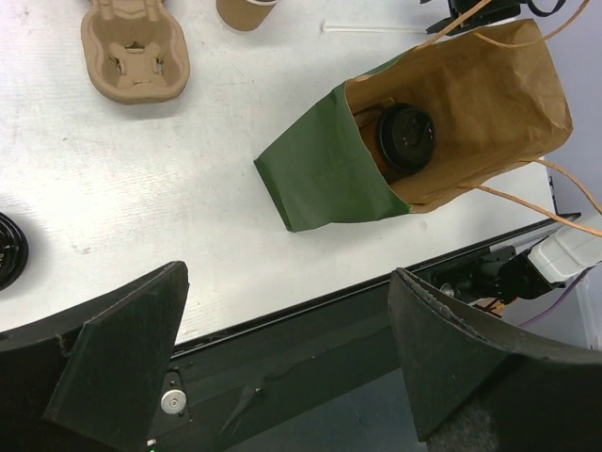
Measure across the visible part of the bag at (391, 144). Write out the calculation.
Actual size ≈ 32.8 cm
Edges: (274, 202), (553, 65)
Size in the image = √((553 − 274)² + (202 − 65)²) = 311 px
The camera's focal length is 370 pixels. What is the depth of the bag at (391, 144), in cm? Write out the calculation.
Depth = focal length × actual size ÷ size in the image = 370 × 32.8 ÷ 311 = 39.0 cm
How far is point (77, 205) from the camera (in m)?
0.423
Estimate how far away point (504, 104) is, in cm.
38.1
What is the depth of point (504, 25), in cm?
31.7
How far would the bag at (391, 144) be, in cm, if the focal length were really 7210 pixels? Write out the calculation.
Depth = focal length × actual size ÷ size in the image = 7210 × 32.8 ÷ 311 = 760.4 cm
